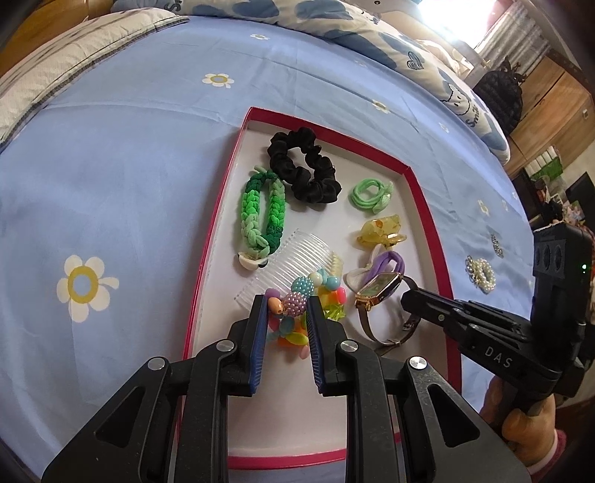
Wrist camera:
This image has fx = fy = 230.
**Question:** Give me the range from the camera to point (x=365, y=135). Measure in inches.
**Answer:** ~11.8 inches

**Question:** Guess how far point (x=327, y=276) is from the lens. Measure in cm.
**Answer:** ~14.4 centimeters

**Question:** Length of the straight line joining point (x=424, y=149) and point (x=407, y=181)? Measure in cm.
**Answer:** ~18.4 centimeters

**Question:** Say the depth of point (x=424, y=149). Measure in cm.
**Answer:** ~35.9 centimeters

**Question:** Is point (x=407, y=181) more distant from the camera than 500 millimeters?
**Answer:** no

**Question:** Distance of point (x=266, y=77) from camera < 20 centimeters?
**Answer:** no

